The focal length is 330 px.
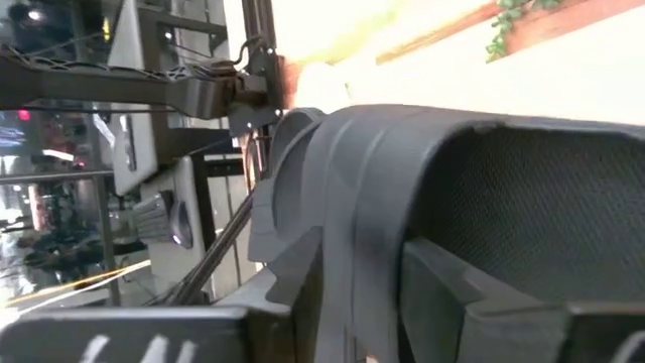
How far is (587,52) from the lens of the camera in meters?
0.259

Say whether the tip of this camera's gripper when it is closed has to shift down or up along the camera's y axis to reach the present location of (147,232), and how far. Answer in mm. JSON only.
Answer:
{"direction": "down", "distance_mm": 168}

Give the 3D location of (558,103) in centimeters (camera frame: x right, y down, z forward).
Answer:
(19.7, -6.7, 27.7)

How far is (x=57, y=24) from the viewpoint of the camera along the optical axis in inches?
121.02

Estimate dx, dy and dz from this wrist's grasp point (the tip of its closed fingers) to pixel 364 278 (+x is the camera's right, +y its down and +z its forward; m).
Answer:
(0.001, 0.012, -0.005)

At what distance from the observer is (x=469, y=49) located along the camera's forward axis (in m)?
0.332

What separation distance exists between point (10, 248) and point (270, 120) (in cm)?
335.9

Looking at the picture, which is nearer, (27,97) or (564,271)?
(564,271)

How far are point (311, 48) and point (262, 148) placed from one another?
0.715 feet

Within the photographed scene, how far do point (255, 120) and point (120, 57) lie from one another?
68.4 cm

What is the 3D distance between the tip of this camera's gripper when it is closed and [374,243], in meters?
0.011

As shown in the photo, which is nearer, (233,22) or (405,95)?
(405,95)

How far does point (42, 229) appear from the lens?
2.827 m

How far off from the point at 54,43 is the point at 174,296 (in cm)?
379.7

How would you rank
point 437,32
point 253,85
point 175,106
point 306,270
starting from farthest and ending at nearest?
point 253,85, point 175,106, point 437,32, point 306,270

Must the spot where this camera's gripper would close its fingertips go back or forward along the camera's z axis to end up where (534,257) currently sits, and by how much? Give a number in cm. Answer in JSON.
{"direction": "forward", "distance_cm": 3.0}

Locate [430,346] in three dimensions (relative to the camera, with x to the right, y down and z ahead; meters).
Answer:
(0.023, 0.037, 0.073)

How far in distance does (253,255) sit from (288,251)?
19.3 centimetres

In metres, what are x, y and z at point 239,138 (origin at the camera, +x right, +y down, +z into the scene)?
(-0.193, -0.093, 0.704)

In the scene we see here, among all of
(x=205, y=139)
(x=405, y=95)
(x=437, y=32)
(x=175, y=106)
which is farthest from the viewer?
(x=205, y=139)

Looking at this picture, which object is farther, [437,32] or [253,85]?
[253,85]

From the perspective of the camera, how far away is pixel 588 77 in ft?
0.854

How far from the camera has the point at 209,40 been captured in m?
2.976

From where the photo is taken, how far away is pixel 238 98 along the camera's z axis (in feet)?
1.838

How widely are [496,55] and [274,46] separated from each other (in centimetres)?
42.2

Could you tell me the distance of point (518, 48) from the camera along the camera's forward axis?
29.7 centimetres

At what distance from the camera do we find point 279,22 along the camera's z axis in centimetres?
59.5
